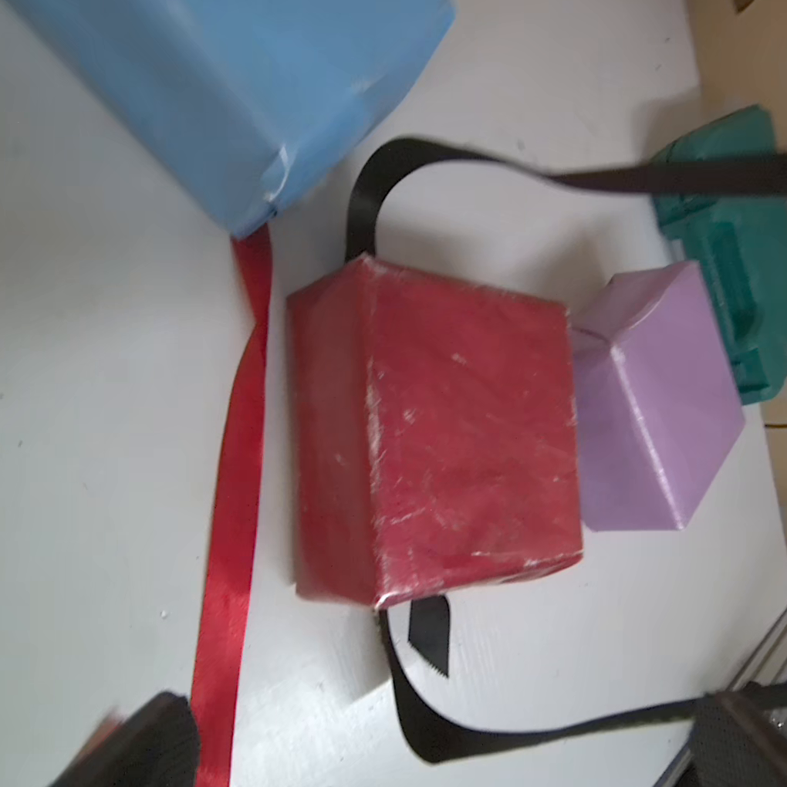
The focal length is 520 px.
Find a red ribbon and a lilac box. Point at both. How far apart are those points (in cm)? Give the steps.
Red ribbon: at (241, 457), depth ≈ 24.4 cm
Lilac box: at (658, 402), depth ≈ 32.5 cm
Offset in the image plane ≈ 23.1 cm
Depth offset = 32.5 − 24.4 = 8.1 cm
Straight-line distance = √(offset in the image plane² + depth offset²) = √(23.1² + 8.1²) = 24.5 cm
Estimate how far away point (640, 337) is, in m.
0.32
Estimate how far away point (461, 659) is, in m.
0.31
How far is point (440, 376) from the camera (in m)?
0.22
